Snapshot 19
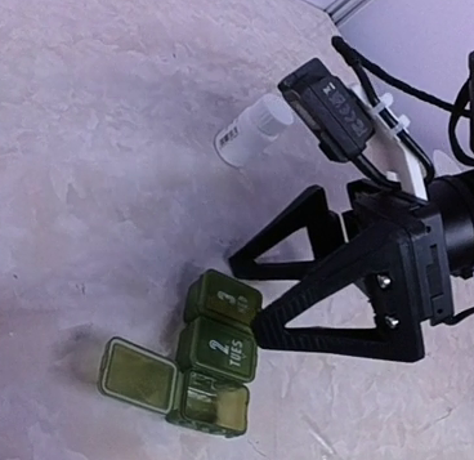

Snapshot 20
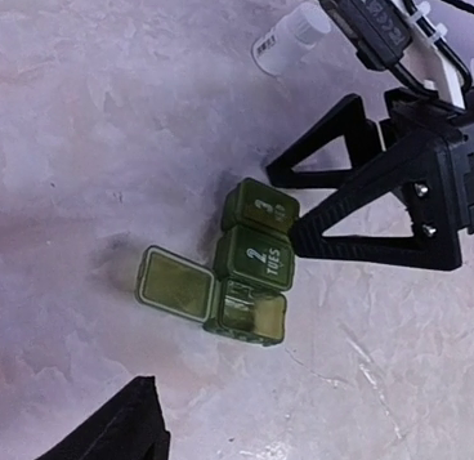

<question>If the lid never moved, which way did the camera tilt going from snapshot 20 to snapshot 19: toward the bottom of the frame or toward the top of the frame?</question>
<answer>Toward the top of the frame</answer>
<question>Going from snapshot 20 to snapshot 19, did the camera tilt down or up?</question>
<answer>Up</answer>
